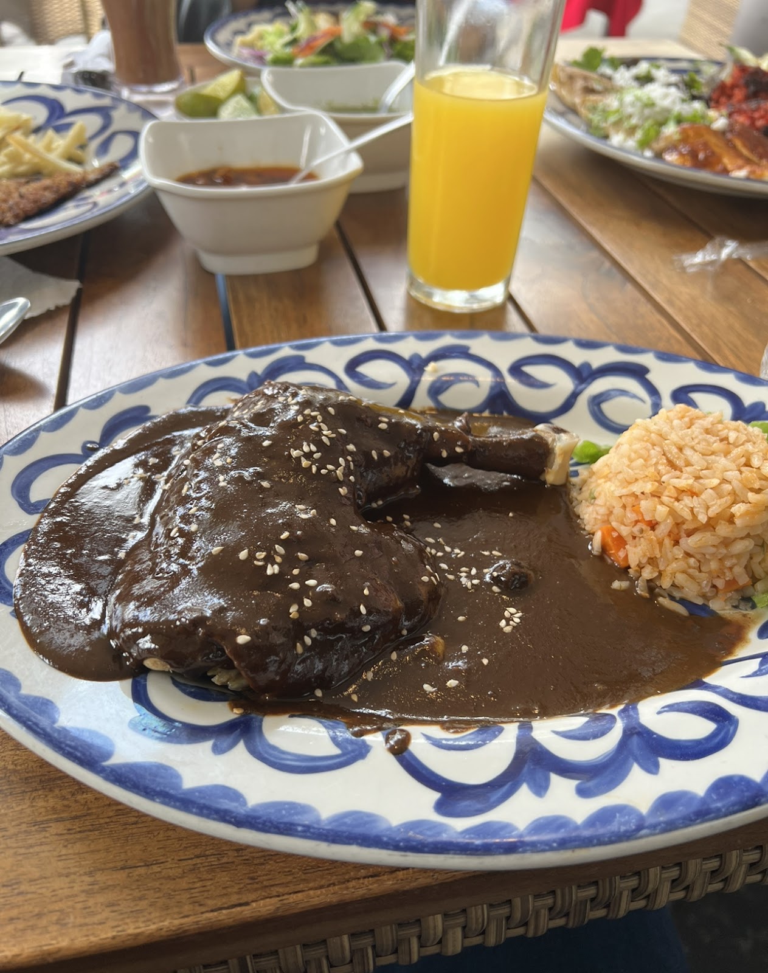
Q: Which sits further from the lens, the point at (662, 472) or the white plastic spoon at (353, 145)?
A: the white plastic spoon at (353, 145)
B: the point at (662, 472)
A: A
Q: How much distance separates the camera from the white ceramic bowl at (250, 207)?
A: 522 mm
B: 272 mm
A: A
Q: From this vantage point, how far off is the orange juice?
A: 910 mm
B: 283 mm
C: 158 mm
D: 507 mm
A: D
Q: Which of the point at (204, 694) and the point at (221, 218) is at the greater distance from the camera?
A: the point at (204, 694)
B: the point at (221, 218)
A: B
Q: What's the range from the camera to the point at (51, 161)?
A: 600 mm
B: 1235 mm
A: A
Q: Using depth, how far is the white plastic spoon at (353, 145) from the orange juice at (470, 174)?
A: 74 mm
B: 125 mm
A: A
